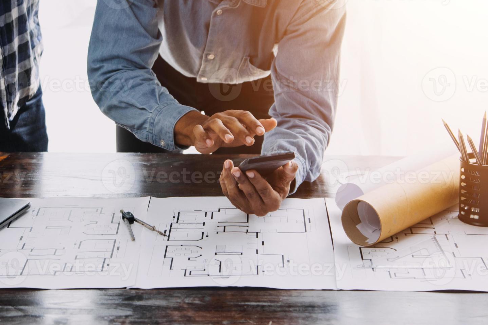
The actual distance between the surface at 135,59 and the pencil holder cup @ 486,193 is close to 2.4 ft.
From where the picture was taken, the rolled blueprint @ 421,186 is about 4.2 ft away.
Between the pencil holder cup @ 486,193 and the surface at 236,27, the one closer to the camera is the pencil holder cup @ 486,193.
